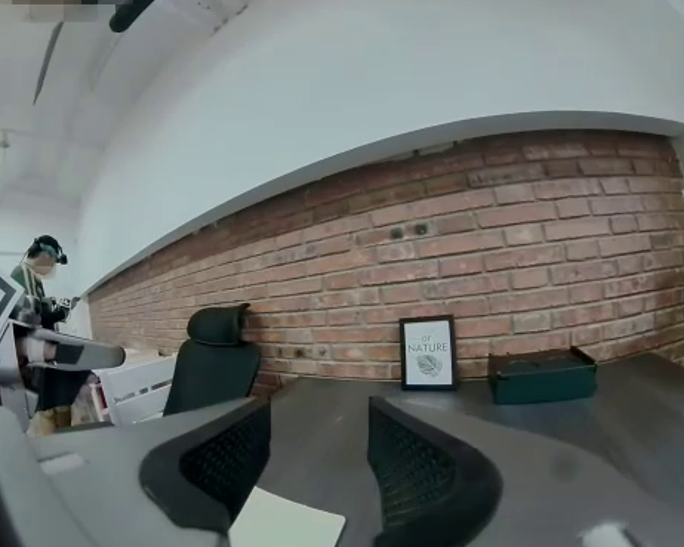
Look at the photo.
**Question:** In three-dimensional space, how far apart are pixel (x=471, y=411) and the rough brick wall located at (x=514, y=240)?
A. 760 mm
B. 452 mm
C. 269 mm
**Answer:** B. 452 mm

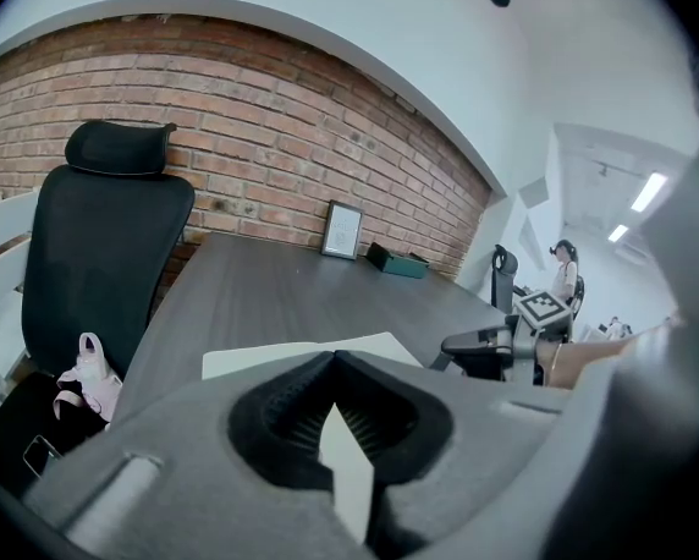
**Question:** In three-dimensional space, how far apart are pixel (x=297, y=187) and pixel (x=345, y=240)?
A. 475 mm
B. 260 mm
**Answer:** B. 260 mm

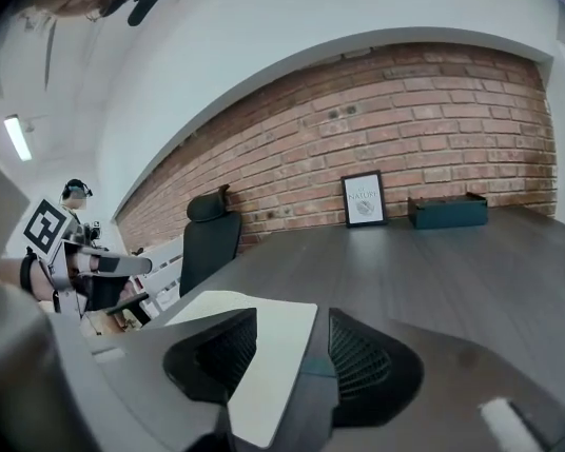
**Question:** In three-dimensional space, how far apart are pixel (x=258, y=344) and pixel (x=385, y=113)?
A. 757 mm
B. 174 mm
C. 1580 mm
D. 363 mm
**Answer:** A. 757 mm

